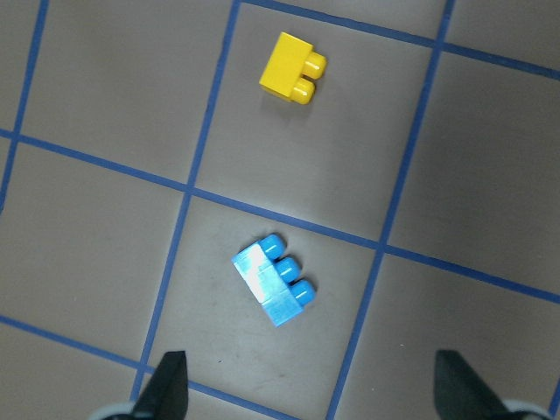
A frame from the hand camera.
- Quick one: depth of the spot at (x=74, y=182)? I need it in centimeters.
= 52.0
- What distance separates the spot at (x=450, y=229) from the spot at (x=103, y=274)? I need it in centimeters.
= 43.7
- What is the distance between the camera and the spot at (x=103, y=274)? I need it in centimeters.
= 53.1
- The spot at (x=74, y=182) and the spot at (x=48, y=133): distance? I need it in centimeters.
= 7.0
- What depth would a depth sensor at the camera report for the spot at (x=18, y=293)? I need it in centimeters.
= 54.6
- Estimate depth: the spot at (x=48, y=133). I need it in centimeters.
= 51.7
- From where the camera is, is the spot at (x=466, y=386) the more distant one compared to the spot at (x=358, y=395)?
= nope
